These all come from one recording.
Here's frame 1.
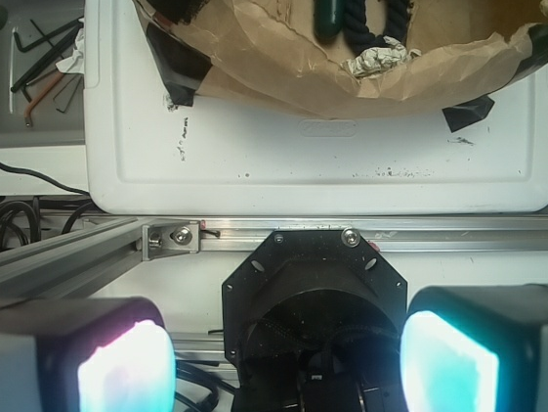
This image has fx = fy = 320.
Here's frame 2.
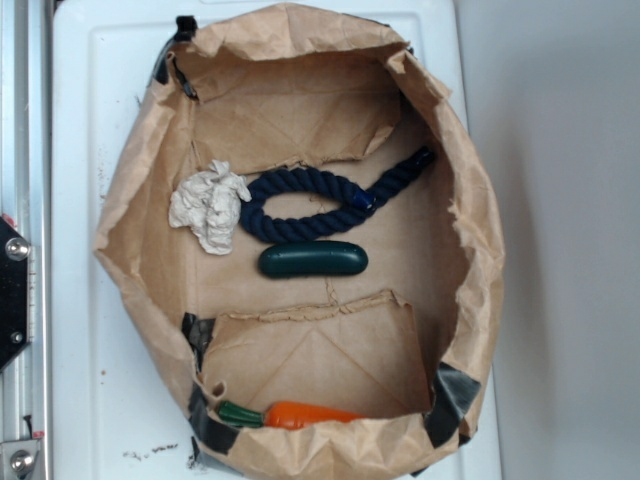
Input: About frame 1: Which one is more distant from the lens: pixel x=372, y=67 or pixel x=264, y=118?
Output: pixel x=264, y=118
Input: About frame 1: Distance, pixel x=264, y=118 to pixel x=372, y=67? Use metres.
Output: approximately 0.089 m
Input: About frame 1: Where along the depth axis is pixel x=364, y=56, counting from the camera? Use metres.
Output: approximately 0.215 m
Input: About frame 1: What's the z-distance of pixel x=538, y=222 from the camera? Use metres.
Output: approximately 0.263 m
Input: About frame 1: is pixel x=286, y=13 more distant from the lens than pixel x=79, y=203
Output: no
